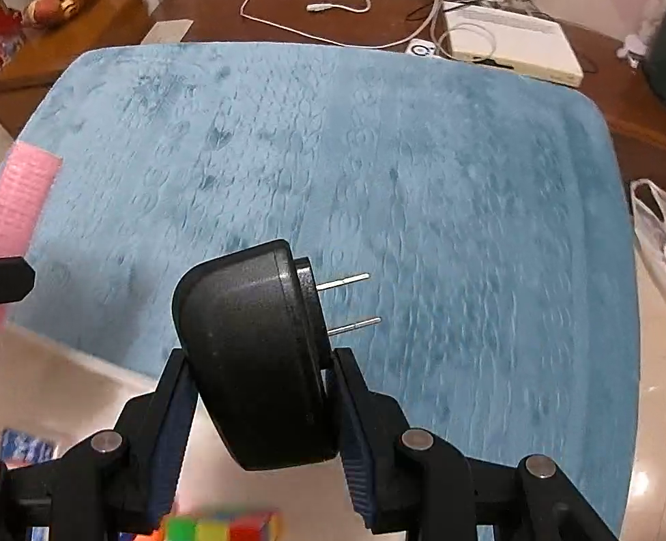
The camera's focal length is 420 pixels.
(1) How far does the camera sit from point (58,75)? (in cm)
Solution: 74.7
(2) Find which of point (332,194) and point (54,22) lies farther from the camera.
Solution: point (54,22)
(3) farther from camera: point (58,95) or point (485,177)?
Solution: point (58,95)
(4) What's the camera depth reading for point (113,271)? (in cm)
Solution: 30.7
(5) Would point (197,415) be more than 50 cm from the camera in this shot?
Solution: no
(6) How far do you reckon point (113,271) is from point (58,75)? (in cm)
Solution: 77.8
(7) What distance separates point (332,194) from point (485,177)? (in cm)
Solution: 13.0
